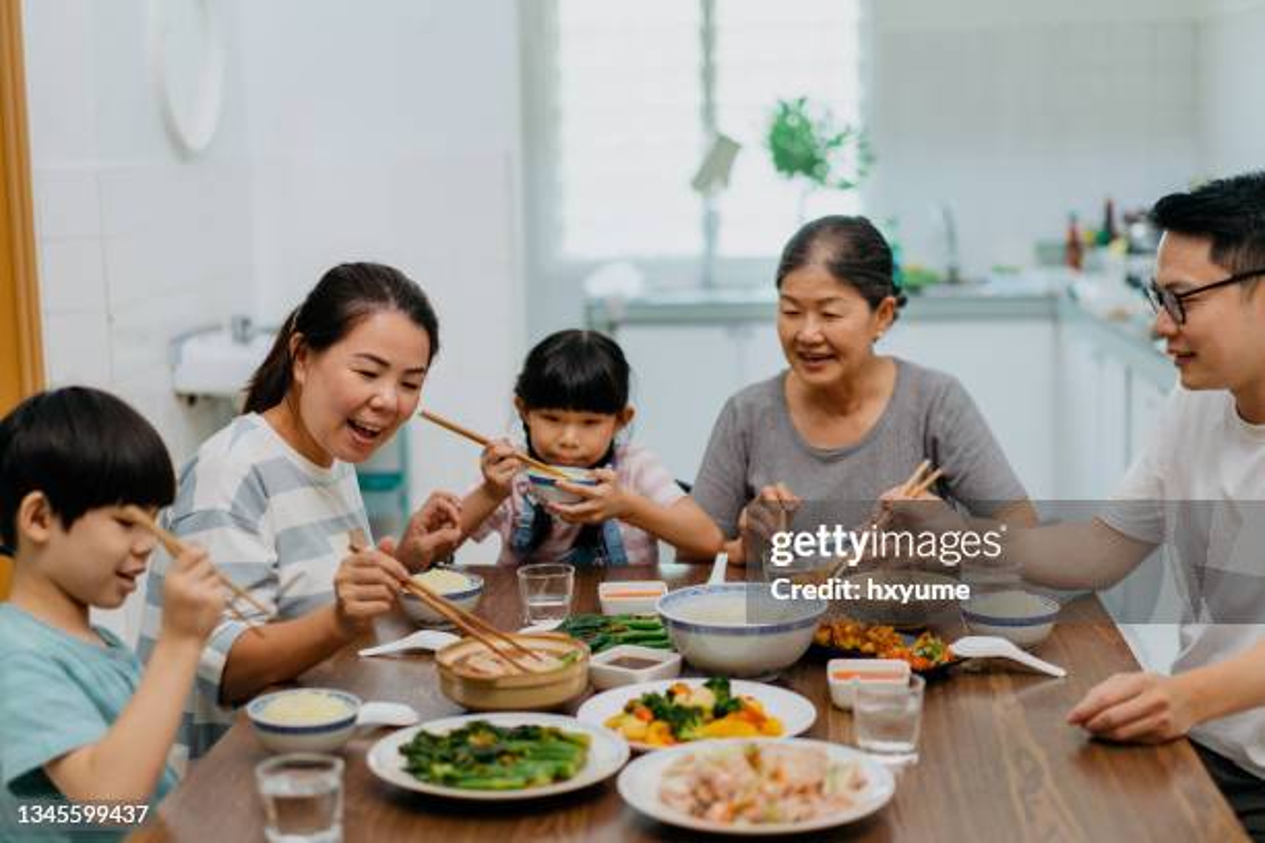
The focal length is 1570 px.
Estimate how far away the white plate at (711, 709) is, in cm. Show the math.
Endpoints: (580, 720), (807, 699)
Actual size ≈ 26.1 cm
Apparent size = √((807 - 580)² + (720 - 699)²) = 228 px
Distance from the camera = focal length × actual size / apparent size = 1570 × 26.1 / 228 = 179.7 cm
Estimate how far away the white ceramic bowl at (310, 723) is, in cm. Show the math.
Endpoints: (245, 715), (359, 715)
Actual size ≈ 12.0 cm
Apparent size = 359 - 245 = 114 px
Distance from the camera = focal length × actual size / apparent size = 1570 × 12.0 / 114 = 165.3 cm
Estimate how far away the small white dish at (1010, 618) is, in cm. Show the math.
Endpoints: (962, 601), (1054, 626)
Actual size ≈ 12.5 cm
Apparent size = √((1054 - 962)² + (626 - 601)²) = 95 px
Distance from the camera = focal length × actual size / apparent size = 1570 × 12.5 / 95 = 206.6 cm
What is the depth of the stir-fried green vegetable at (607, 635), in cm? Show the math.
Endpoints: (555, 630), (666, 630)
Actual size ≈ 14.8 cm
Apparent size = 666 - 555 = 111 px
Distance from the camera = focal length × actual size / apparent size = 1570 × 14.8 / 111 = 209.3 cm
